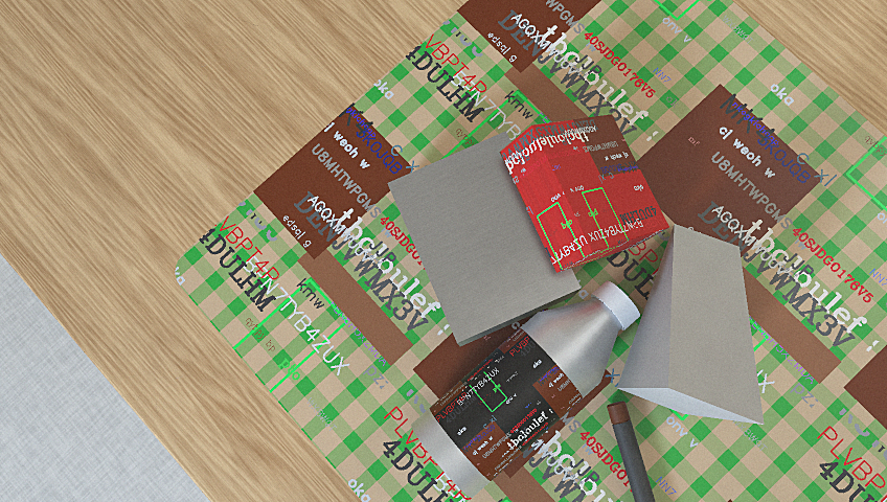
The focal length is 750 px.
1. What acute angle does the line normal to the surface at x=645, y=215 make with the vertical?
40 deg
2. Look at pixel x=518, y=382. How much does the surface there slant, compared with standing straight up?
80 deg
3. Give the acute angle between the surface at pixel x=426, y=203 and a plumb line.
90 deg
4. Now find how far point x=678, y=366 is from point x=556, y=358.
9.1 cm
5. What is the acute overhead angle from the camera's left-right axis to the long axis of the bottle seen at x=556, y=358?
41 deg
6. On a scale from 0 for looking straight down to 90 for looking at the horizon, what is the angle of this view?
11 deg
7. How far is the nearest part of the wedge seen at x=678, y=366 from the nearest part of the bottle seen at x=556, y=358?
0.5 cm
